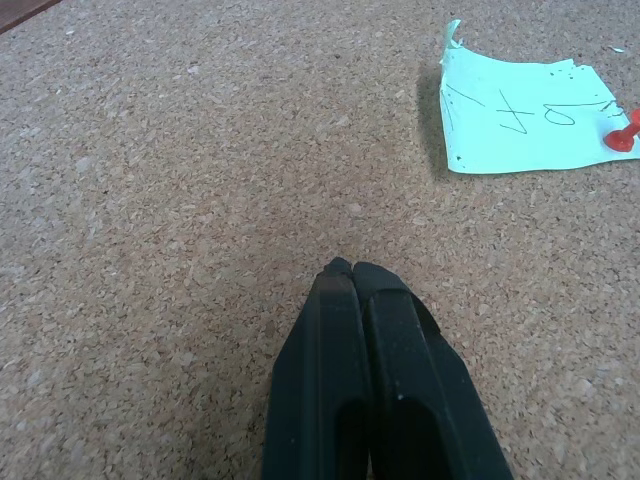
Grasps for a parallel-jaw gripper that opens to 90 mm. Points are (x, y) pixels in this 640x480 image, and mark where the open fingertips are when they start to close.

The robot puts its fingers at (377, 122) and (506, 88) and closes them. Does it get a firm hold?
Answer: Yes

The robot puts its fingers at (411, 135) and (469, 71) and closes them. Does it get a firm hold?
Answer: No

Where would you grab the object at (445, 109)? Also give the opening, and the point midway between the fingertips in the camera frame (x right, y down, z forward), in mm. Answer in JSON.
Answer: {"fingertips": [[370, 79], [521, 109]], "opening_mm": 54, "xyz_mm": [45, -53, 141]}

